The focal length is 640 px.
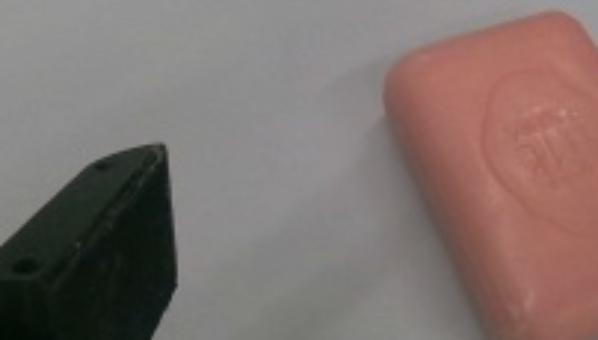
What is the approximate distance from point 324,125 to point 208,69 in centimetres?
3.8

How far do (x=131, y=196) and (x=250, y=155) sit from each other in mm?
91

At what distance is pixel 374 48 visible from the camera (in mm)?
186

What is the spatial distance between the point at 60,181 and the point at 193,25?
0.059m

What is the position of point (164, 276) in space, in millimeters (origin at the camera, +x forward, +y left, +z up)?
(95, 19, -15)

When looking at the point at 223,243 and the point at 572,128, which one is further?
the point at 223,243

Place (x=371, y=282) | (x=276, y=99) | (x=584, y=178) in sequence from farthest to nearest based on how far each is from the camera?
(x=276, y=99) > (x=371, y=282) > (x=584, y=178)

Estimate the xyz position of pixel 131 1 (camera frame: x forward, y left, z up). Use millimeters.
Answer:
(197, 51, 52)

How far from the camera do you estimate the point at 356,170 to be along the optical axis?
0.171 meters

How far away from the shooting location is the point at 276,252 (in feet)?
0.535

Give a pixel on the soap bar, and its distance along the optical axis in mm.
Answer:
[531, 178], 139 mm

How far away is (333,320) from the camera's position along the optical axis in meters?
0.155

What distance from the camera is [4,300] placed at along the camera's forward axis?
0.220 feet

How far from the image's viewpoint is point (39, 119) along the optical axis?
18.2cm

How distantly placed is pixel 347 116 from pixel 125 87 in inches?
2.50

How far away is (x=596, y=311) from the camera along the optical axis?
13.0cm

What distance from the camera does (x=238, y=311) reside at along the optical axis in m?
0.157

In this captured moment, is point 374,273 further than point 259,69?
No
